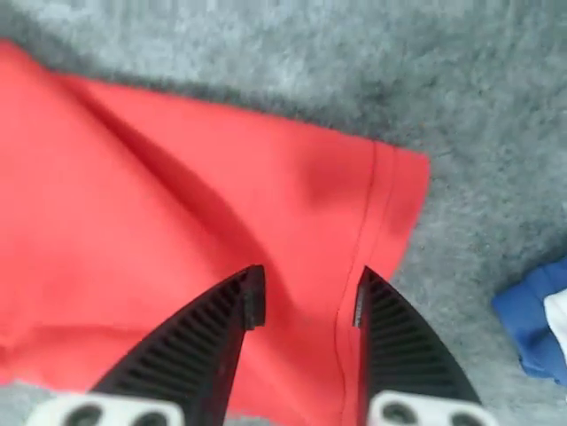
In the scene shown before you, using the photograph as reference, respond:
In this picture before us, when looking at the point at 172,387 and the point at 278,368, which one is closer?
the point at 172,387

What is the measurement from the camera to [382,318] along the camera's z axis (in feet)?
0.343

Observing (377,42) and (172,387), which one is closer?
(172,387)

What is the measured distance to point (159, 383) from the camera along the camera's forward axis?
8.3cm

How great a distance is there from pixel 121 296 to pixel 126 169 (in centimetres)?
6.0

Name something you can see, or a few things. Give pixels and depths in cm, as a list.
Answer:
- red shirt (178,204): 15.9 cm
- blue shirt (532,329): 16.1 cm

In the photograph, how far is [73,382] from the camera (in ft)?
0.597

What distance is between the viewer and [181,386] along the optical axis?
8.3 centimetres

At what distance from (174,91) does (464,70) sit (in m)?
0.104

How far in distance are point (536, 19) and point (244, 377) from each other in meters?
0.187

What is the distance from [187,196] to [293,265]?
0.053m

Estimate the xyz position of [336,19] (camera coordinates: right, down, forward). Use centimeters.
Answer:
(1.5, -6.5, 13.5)

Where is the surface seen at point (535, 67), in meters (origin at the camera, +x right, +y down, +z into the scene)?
(0.085, -0.051, 0.140)

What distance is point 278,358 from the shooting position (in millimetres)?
178

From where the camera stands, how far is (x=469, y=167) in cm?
15.3

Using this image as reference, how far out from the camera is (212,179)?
0.157 m

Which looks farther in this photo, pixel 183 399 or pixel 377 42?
pixel 377 42

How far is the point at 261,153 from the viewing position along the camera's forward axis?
0.152 metres
